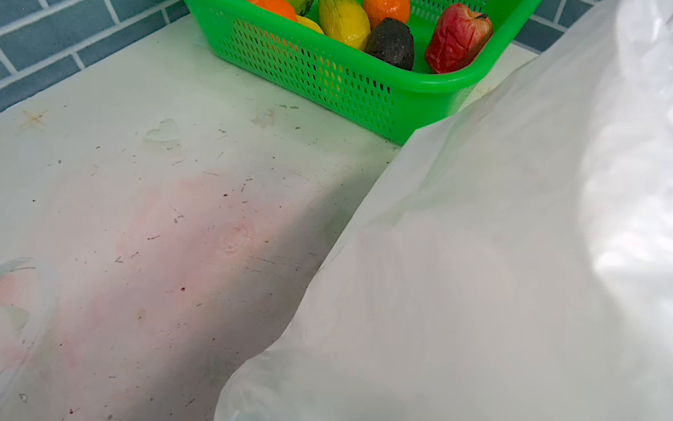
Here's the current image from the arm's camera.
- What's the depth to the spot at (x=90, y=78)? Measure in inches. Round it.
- I'd say 19 inches.
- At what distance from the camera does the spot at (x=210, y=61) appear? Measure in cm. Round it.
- About 50 centimeters.
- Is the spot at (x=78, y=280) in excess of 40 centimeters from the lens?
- No
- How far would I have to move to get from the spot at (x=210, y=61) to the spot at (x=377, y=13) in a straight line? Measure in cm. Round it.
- They're about 20 centimeters apart.
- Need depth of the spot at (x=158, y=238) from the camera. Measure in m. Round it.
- Approximately 0.35 meters.
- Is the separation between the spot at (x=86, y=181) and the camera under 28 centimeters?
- No
